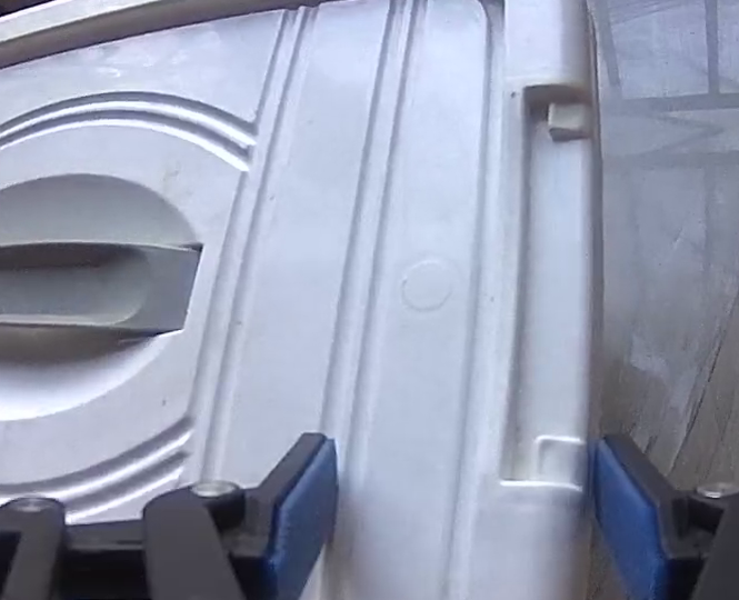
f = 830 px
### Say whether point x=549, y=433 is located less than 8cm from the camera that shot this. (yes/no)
No

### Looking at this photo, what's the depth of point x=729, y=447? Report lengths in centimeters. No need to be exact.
30cm, roughly.

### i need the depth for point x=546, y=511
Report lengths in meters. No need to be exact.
It's 0.14m away.

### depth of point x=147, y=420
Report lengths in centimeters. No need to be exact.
About 18cm.

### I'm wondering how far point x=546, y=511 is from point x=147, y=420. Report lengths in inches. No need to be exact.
I'd say 4in.

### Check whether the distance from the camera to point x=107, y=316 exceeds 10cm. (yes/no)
Yes

